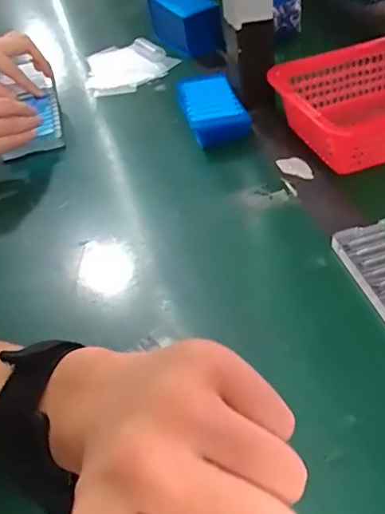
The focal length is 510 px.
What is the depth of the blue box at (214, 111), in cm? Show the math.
Opposite edges: (196, 77), (227, 143)
Actual span ≈ 8.2 cm
Span in the image = √((227 − 196)² + (143 − 77)²) = 73 px
Depth = focal length × actual span / span in the image = 510 × 8.2 / 73 = 57.3 cm
